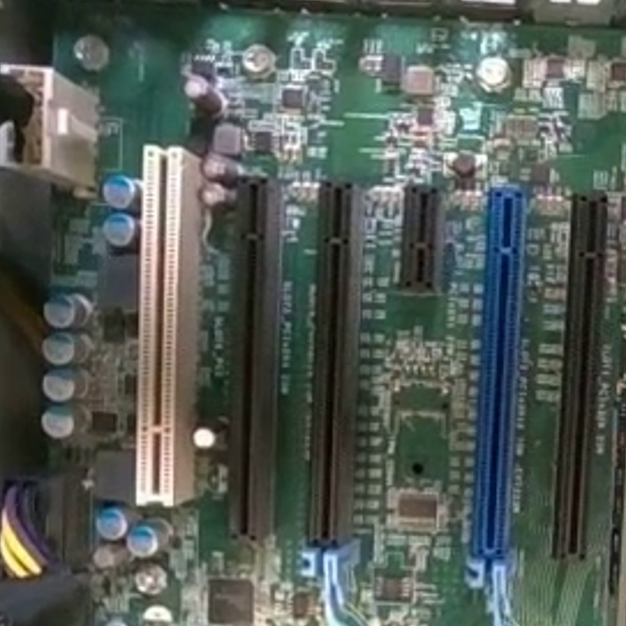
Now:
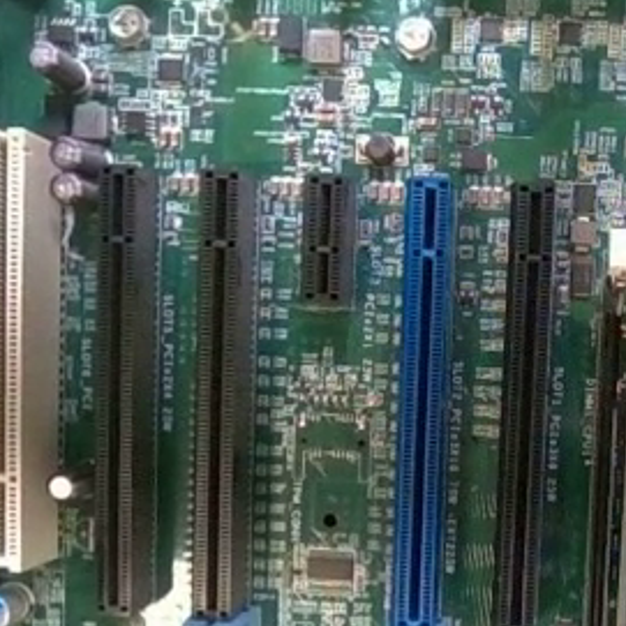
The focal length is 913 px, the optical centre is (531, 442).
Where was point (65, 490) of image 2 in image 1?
[208, 440]
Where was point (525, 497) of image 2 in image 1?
[581, 450]
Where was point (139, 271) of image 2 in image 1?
[267, 263]
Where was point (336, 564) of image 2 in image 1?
[422, 505]
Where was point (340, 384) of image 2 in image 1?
[428, 356]
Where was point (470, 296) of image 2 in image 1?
[535, 286]
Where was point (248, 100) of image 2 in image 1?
[355, 123]
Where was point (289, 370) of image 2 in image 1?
[386, 345]
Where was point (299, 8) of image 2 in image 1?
[398, 48]
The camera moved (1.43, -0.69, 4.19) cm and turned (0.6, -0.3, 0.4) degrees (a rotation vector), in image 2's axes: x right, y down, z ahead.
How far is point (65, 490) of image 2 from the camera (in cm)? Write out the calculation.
Same point in image 1: (208, 440)
Lens distortion: small
Corrected for the turn = (208, 440) rotated by (-0.6, 0.3, -0.4) degrees = (213, 452)
Disparity in x = 213 - 65 = 148 px
Pixels from centre = 213 - 531 = -318 px
Depth = (focal length * move right - pixels from centre * move ahead) / disparity = (913 * 1.43 - (-318) * 4.19) / 148 = (1305.59 - (-1332.42)) / 148 = 2638.01 / 148 = 17.8 cm
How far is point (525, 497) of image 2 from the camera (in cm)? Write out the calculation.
Same point in image 1: (581, 450)
Lens distortion: small
Corrected for the turn = (581, 450) rotated by (-0.6, 0.3, -0.4) degrees = (586, 459)
Disparity in x = 586 - 525 = 61 px
Pixels from centre = 586 - 531 = 55 px
Depth = (focal length * move right - pixels from centre * move ahead) / disparity = (913 * 1.43 - 55 * 4.19) / 61 = (1305.59 - 230.45) / 61 = 1075.14 / 61 = 17.6 cm
